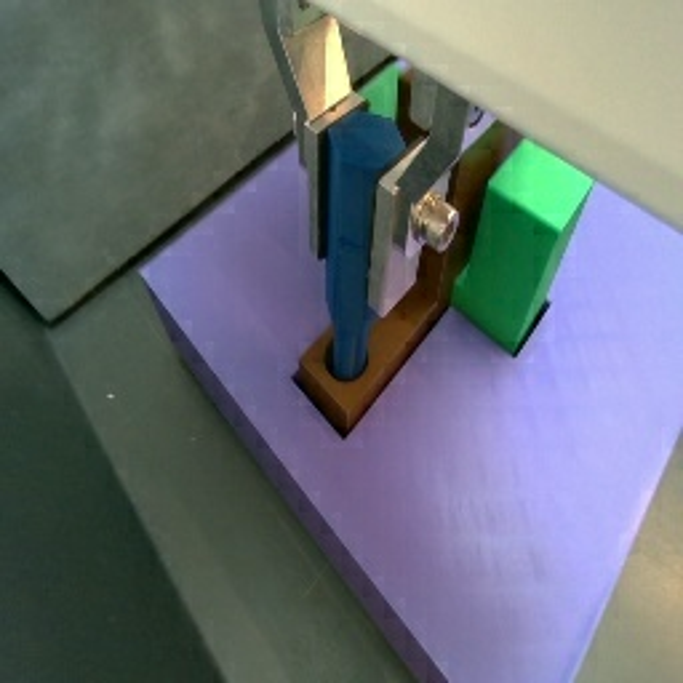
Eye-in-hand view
The distance separating the surface at x=473, y=350 and the surface at x=366, y=308 is roughly 6.5 centimetres.
The distance separating the surface at x=332, y=404 and the surface at x=158, y=340 is roughly 14.9 centimetres.
The distance separating the surface at x=625, y=214 and the surface at x=598, y=398 is roughly 9.8 centimetres.
The distance between the lens and the surface at x=625, y=214 is 22.5 centimetres.
